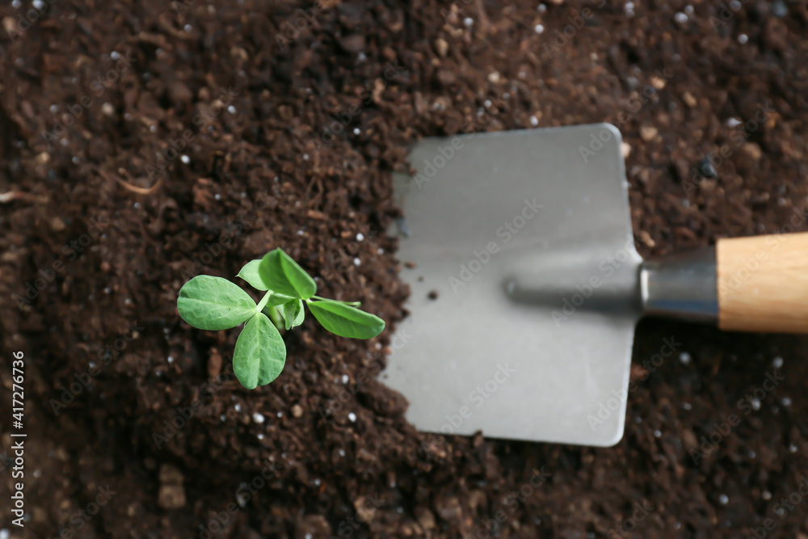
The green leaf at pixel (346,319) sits 8.5 inches from the camera.
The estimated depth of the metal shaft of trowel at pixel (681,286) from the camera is 10.5 inches.
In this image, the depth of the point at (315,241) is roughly 10.6 inches.
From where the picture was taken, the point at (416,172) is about 11.4 inches away.
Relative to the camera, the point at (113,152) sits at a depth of 11.8 inches.
